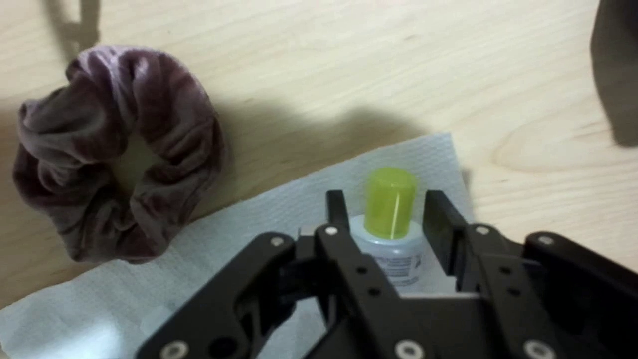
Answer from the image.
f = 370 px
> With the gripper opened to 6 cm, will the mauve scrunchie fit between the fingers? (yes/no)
No
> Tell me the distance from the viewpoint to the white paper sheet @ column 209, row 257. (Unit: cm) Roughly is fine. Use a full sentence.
Measured from the camera, the white paper sheet is 20 cm away.
